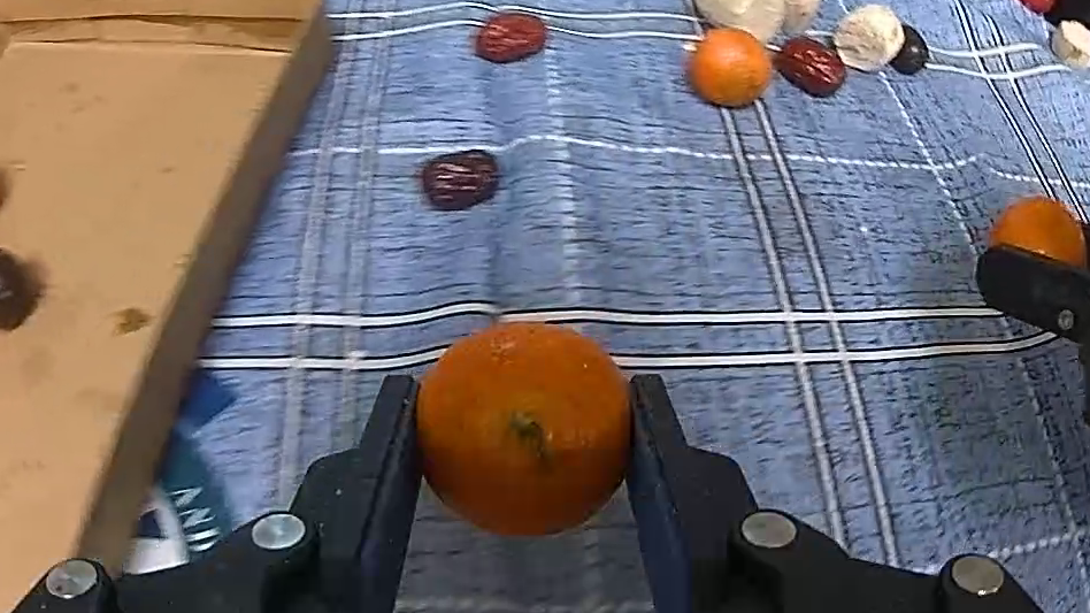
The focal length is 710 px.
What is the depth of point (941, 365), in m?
0.199
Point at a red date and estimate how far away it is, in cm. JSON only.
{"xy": [459, 179], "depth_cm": 22.8}
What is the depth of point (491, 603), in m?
0.156
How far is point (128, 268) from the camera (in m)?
0.212
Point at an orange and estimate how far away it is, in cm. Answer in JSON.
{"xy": [523, 408], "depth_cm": 10.0}
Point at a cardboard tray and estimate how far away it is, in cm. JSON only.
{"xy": [133, 107], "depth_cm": 26.3}
